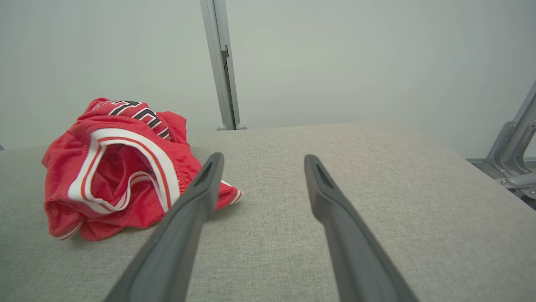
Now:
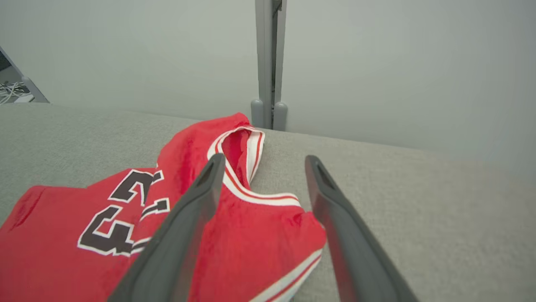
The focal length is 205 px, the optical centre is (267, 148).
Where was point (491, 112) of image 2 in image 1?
[397, 97]
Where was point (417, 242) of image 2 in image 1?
[342, 151]
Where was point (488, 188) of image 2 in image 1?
[389, 126]
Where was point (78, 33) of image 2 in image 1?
[70, 91]
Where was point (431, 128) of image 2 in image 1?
[362, 118]
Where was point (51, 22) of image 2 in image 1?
[45, 85]
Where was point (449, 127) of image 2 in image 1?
[374, 115]
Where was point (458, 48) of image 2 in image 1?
[356, 58]
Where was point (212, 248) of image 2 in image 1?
hidden
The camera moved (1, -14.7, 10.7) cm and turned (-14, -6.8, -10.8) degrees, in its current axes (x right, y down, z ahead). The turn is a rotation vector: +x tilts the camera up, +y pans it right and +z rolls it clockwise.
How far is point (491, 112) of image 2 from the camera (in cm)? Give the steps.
Same point in image 1: (397, 97)
Lens distortion: too large to triangulate
Depth ~ 47.1 cm
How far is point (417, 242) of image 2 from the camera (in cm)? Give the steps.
Same point in image 1: (342, 151)
Lens distortion: small
Without the rotation = (342, 151) rotated by (14, 6.8, 10.8) degrees = (375, 117)
Disparity in y = 117 - 242 = -125 px
Pixels from centre = 117 - 148 = -31 px
Depth = (focal length * move down - pixels from centre * move ahead) / disparity = (205 * (-14.7) - (-31) * 10.7) / (-125) = (-3013.5 - (-331.7)) / (-125) = -2681.8 / (-125) = 21.5 cm
